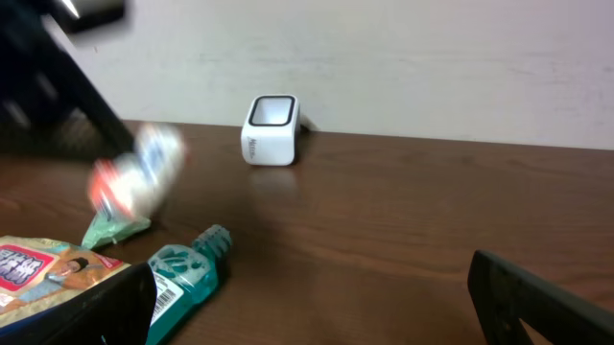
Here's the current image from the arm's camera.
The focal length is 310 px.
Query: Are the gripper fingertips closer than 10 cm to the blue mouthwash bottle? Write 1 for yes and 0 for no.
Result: 0
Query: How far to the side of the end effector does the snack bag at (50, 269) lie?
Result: 24.2 cm to the left
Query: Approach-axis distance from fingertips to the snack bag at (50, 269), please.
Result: roughly 15.3 cm
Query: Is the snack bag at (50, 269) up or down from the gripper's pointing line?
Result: down
